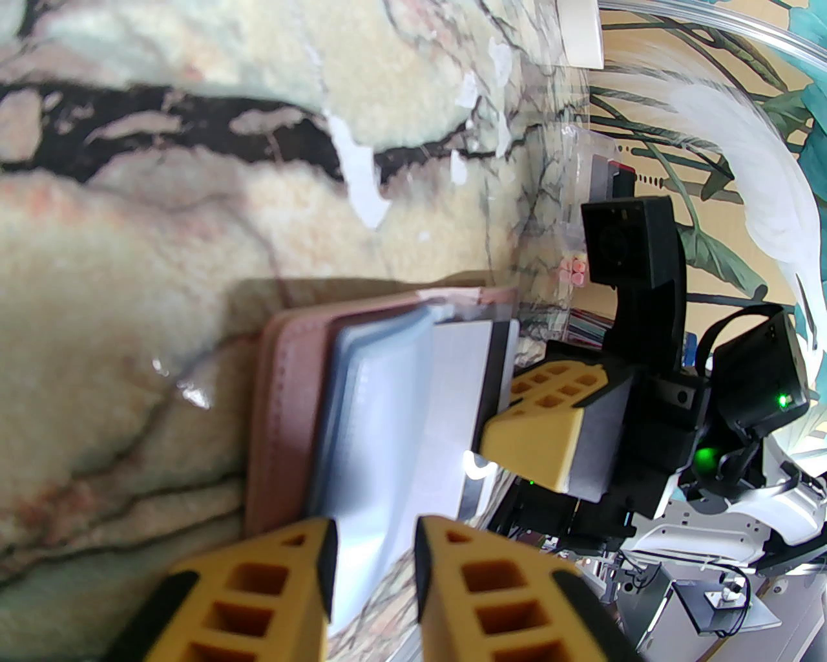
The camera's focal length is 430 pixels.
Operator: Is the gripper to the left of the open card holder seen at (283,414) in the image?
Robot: no
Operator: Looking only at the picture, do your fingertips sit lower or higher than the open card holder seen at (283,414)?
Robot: lower
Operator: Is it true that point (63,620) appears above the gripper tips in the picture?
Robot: no
